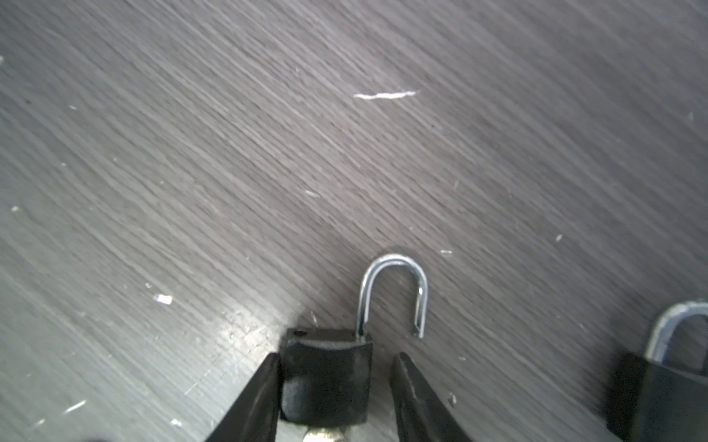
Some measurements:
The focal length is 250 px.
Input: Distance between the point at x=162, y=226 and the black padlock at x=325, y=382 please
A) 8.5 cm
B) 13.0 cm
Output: A) 8.5 cm
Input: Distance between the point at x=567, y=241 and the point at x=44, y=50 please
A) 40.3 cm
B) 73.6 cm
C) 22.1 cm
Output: C) 22.1 cm
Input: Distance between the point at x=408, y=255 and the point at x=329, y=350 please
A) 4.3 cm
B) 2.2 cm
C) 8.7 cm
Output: A) 4.3 cm
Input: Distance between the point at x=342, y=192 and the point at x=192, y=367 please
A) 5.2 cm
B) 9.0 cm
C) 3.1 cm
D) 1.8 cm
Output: B) 9.0 cm
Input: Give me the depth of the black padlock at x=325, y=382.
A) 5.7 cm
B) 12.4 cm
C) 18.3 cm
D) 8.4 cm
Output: D) 8.4 cm
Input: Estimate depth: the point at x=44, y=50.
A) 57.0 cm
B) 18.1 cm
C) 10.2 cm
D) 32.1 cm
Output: C) 10.2 cm
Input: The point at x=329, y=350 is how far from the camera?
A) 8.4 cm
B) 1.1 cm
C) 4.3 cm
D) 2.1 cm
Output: A) 8.4 cm
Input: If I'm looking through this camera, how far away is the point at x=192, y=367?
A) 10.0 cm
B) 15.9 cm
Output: A) 10.0 cm
